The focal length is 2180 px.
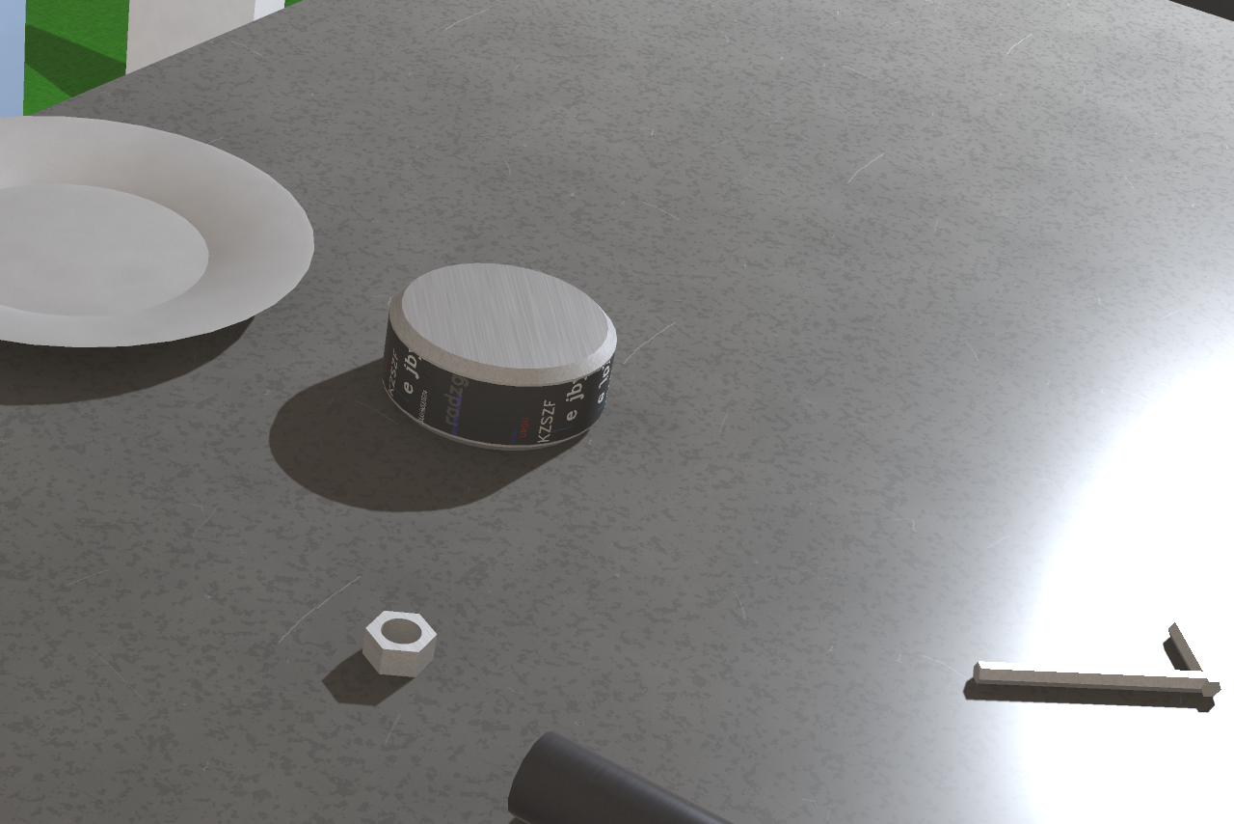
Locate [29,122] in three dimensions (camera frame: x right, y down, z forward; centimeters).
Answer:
(-24.8, -12.2, 91.9)

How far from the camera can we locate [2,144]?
904 millimetres

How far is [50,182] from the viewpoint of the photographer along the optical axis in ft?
2.949

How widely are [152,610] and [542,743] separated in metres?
0.143

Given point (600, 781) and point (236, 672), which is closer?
point (600, 781)

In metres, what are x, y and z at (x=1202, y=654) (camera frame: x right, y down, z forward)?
(0.200, 0.083, 0.744)

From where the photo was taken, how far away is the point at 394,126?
100.9 cm

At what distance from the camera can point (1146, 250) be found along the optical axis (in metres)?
1.031

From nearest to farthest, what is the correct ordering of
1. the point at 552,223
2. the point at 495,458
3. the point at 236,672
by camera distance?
the point at 236,672
the point at 495,458
the point at 552,223

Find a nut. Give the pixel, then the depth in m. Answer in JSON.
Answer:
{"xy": [399, 644], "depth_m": 0.671}

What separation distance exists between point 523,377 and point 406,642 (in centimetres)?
12.6

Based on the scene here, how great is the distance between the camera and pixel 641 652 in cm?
70.4

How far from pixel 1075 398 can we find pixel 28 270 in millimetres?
422

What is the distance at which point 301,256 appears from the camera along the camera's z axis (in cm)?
85.9

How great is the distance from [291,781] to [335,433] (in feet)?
0.607

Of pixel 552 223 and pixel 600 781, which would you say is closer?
pixel 600 781

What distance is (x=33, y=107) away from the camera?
3.071 metres

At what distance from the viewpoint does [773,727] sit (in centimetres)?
68.3
